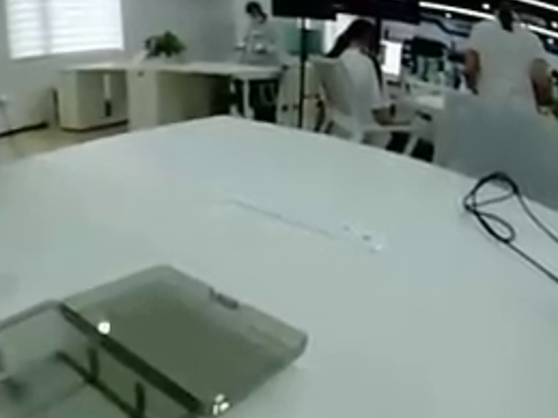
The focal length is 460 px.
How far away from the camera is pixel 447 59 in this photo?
250.40 inches

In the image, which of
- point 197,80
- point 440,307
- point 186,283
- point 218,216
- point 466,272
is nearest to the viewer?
point 186,283

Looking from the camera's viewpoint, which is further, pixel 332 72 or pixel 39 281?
pixel 332 72

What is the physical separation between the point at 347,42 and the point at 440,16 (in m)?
5.092

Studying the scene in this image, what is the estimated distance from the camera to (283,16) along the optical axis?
12.504ft

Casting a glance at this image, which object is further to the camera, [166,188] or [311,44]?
[311,44]

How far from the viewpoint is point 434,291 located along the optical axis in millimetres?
494

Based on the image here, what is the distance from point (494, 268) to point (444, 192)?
32.5 centimetres

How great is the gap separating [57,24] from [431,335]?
18.464 ft

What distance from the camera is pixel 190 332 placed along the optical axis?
33.2cm

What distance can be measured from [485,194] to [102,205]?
0.774 meters

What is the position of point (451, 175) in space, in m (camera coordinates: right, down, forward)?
(0.415, -0.092, 1.036)

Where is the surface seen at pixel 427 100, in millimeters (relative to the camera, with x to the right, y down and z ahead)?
(1003, -723, 2839)

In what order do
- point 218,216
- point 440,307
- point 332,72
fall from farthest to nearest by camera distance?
point 332,72 > point 218,216 > point 440,307

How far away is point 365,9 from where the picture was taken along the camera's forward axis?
103.97 inches

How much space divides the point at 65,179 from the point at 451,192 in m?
0.740

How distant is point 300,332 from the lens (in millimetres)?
336

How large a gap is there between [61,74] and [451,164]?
182.49 inches

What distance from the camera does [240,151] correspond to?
38.83 inches

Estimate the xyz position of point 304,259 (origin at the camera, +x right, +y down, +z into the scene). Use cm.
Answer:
(3.0, 5.7, 52.6)

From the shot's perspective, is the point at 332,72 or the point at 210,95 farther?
the point at 210,95

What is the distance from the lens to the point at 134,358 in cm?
26.8

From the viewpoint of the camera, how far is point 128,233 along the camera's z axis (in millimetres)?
547
